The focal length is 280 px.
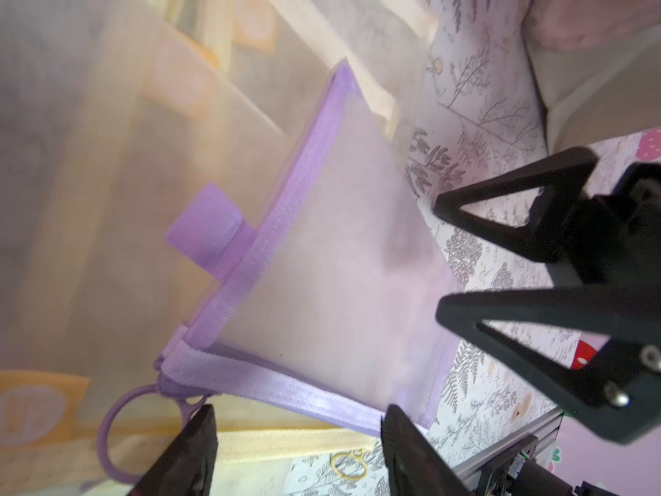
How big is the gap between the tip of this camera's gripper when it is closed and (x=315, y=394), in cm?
4.1

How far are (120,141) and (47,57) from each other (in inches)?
0.95

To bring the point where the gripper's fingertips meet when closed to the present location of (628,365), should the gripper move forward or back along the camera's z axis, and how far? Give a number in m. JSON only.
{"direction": "forward", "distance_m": 0.018}

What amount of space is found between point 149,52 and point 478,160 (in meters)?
0.22

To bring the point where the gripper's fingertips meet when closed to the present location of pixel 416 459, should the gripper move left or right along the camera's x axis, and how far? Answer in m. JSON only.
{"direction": "right", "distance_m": 0.030}

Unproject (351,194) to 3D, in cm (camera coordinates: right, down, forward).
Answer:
(1.0, -2.5, 14.4)

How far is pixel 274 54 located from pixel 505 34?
0.20m

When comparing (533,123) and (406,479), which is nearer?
(406,479)

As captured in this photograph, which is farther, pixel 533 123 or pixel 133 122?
pixel 533 123

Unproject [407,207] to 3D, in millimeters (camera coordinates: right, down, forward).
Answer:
(46, -23, 179)

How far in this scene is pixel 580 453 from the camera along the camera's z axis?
576 mm

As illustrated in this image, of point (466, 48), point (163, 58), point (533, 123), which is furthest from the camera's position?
point (533, 123)

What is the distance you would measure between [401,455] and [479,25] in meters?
0.24

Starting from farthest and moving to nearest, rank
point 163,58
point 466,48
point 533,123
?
1. point 533,123
2. point 466,48
3. point 163,58

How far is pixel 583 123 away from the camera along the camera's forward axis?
28.2cm

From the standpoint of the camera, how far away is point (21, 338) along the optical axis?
0.242 feet

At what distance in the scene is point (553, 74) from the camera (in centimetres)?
24.6

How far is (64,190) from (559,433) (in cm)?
83.4

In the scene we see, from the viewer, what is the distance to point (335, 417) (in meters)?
0.14

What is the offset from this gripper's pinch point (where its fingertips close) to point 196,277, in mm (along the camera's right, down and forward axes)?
(-43, -43, 11)

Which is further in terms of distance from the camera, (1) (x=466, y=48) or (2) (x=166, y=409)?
(1) (x=466, y=48)

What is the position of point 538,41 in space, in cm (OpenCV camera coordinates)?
(15.5, -14.5, 23.2)

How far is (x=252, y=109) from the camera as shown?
4.23 inches

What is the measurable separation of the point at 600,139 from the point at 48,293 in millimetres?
400

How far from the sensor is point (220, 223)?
0.344 feet

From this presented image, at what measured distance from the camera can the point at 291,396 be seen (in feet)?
0.39

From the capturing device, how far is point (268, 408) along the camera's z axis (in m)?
0.13
